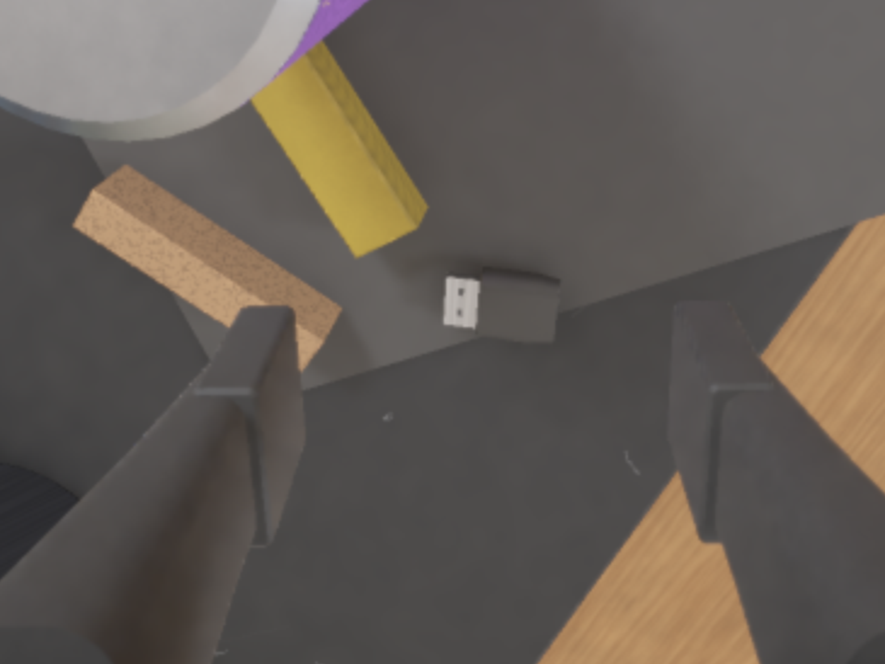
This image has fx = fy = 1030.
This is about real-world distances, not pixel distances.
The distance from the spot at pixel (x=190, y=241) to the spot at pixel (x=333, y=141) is 50 mm.
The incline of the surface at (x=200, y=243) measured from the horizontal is 89 deg.
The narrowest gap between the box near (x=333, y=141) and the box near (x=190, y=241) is 23 mm.
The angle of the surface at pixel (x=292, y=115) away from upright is 90 deg.
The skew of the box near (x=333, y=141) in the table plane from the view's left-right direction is 58 deg.
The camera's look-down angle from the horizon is 59 deg.
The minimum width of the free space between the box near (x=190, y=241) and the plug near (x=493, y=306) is 29 mm.
